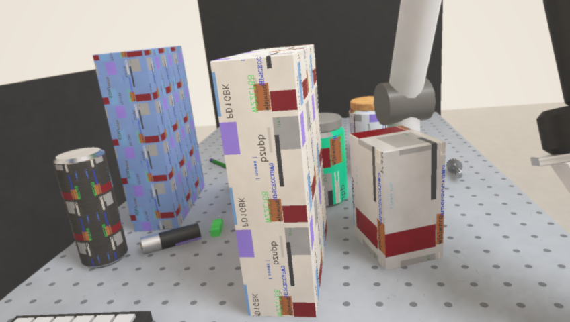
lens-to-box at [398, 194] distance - 39 cm.
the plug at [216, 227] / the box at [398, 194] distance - 24 cm.
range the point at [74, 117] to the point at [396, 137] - 89 cm.
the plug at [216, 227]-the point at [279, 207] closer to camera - The point at [279, 207].
